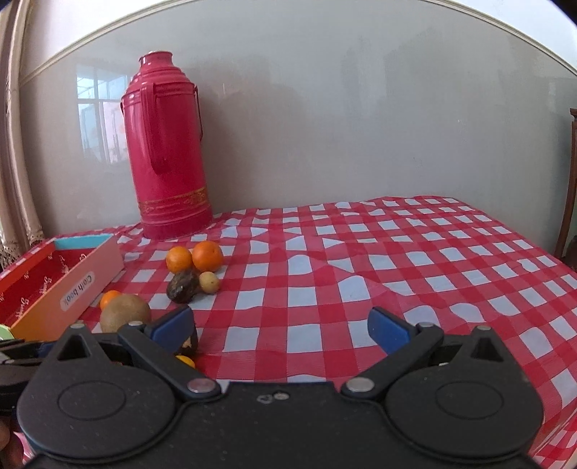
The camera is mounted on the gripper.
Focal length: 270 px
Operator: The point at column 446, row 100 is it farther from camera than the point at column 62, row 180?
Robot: No.
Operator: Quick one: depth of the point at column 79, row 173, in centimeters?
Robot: 51.6 centimetres, roughly.
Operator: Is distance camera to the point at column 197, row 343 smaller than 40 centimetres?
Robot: Yes.
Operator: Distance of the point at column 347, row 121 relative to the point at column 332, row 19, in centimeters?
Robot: My estimate is 23.2 centimetres.
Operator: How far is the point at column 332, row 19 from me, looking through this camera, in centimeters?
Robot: Approximately 39.6 centimetres.
